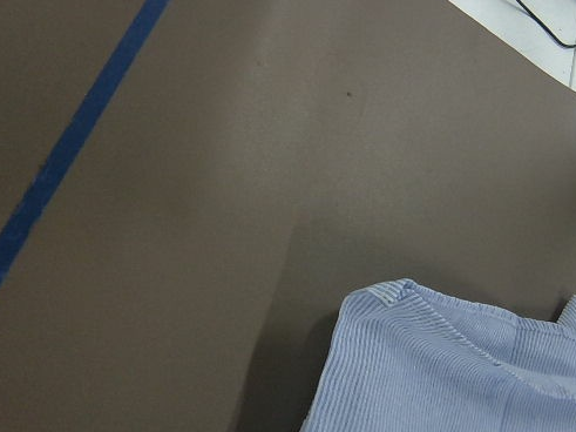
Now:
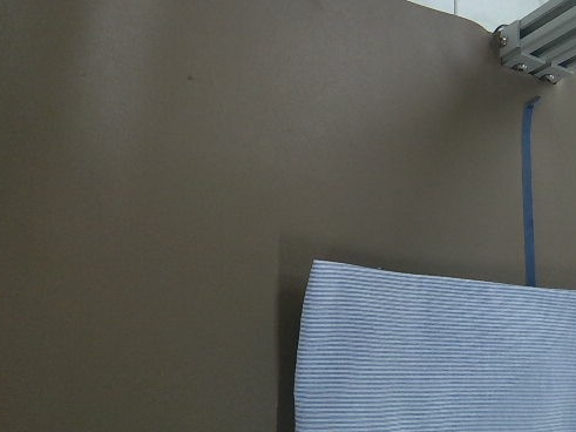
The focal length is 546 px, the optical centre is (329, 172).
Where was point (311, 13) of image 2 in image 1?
[465, 64]
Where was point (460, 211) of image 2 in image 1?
[574, 299]
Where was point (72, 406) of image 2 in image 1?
[174, 399]
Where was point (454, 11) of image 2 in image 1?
hidden
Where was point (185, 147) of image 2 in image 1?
[333, 159]
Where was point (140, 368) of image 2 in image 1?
[248, 376]
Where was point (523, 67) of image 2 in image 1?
out of view
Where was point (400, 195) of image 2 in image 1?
[521, 265]
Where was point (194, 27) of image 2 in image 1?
[361, 47]
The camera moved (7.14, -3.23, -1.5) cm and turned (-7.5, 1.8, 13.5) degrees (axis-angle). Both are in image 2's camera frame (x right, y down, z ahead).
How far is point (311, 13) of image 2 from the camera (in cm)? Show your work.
In image 1: (465, 64)
Lens distortion: small
With the camera's turn undone = (465, 64) rotated by (7.5, -1.8, -13.5) degrees = (414, -39)
Shift in x = 414 − 311 = 103 px
Pixels from centre = 414 − 329 = 85 px
Depth = (focal length × move right − pixels from centre × move ahead) ÷ shift = (546 × 7.14 − 85 × (-1.5)) ÷ 103 = (3898.44 − (-127.5)) ÷ 103 = 4025.94 ÷ 103 = 39.1 cm
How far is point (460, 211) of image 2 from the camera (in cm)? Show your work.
In image 1: (574, 299)
Lens distortion: small
With the camera's turn undone = (574, 299) rotated by (7.5, -1.8, -13.5) degrees = (564, 168)
Shift in x = 564 − 460 = 104 px
Pixels from centre = 564 − 329 = 235 px
Depth = (focal length × move right − pixels from centre × move ahead) ÷ shift = (546 × 7.14 − 235 × (-1.5)) ÷ 104 = (3898.44 − (-352.5)) ÷ 104 = 4250.94 ÷ 104 = 40.9 cm
